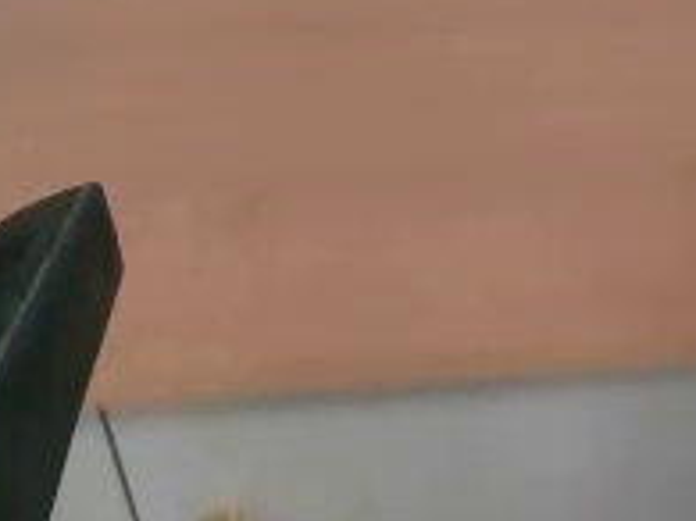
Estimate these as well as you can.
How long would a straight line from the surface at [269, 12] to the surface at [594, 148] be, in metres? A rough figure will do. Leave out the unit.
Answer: 0.22
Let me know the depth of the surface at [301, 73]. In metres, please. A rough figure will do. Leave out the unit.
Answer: 0.57
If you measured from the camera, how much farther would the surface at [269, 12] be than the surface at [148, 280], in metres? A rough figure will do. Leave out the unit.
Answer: 0.19
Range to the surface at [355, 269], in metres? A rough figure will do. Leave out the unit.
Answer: 0.44
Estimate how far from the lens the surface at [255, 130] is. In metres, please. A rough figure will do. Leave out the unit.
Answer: 0.53
